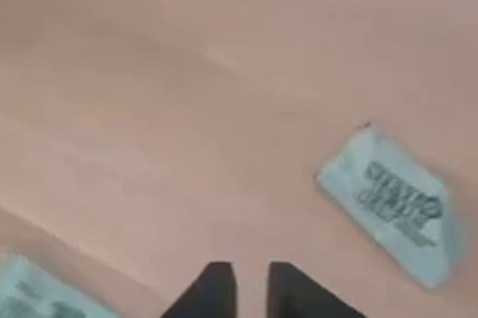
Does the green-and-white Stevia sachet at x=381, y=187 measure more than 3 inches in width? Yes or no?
No.
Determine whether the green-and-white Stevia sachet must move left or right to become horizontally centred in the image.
left
